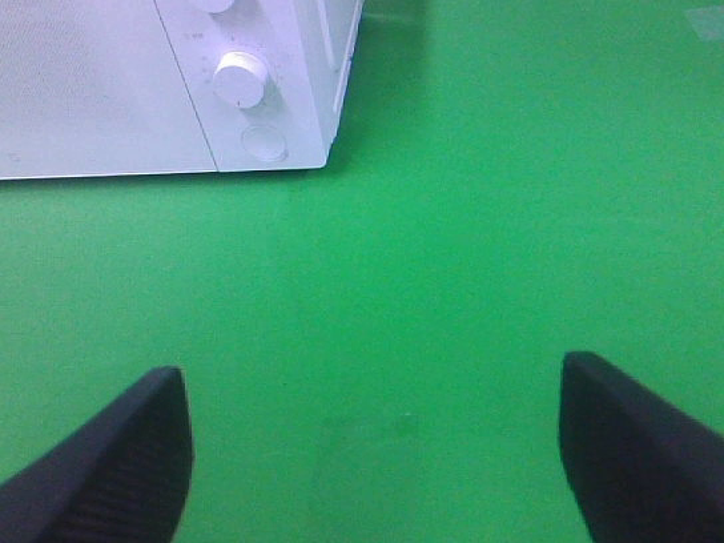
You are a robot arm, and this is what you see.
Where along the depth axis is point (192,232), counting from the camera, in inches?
Roughly 20.2 inches from the viewpoint.
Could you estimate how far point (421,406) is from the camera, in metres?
Close to 0.404 metres.
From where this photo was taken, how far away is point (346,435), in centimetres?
It's about 39.5 centimetres away.
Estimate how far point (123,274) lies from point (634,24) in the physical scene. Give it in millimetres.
542 millimetres or so.
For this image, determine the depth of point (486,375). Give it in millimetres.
414 millimetres from the camera.
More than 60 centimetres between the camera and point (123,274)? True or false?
false
